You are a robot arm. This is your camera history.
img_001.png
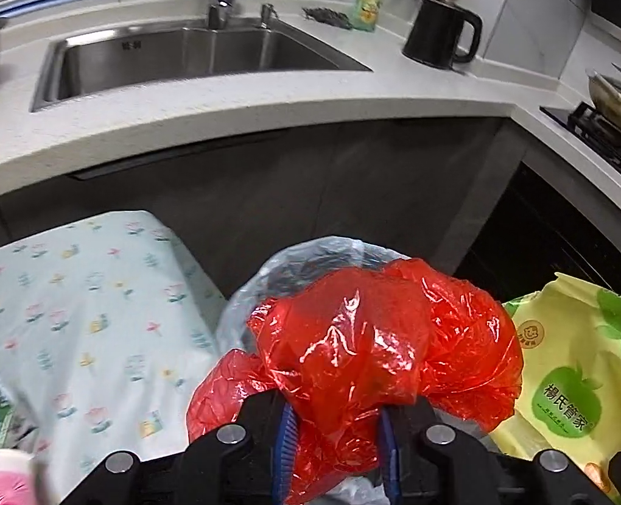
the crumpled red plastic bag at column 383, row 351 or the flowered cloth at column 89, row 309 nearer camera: The crumpled red plastic bag.
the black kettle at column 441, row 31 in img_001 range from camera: 71.8 cm.
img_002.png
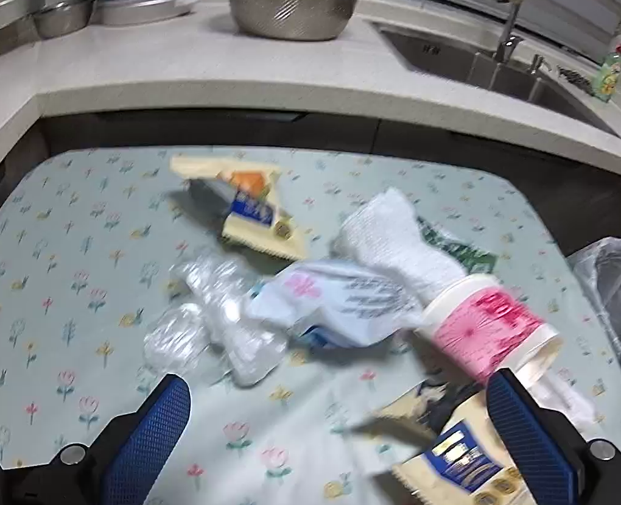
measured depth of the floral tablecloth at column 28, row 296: 26.6 cm.
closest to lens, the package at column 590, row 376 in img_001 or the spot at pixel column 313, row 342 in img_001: The spot at pixel column 313, row 342 in img_001.
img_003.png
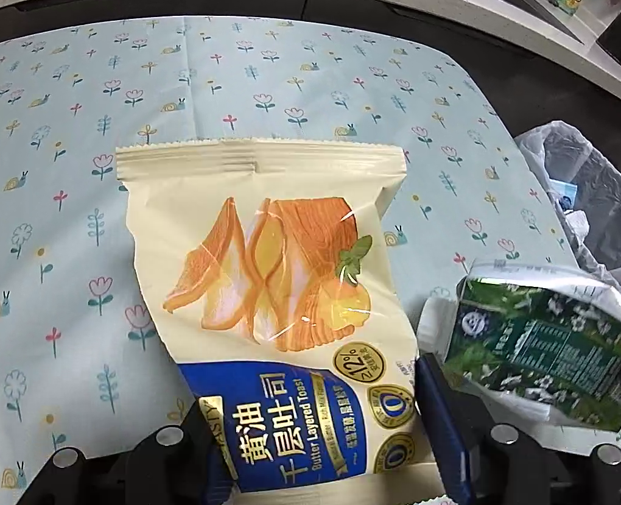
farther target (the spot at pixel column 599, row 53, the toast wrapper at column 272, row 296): The spot at pixel column 599, row 53.
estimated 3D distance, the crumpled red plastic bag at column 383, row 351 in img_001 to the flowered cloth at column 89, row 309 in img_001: 28.1 cm.
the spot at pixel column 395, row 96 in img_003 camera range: 32.8 cm.
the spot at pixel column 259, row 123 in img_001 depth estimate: 46.5 cm.
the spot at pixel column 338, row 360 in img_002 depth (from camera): 26.3 cm.
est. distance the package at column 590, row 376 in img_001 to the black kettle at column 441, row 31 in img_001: 82.0 cm.
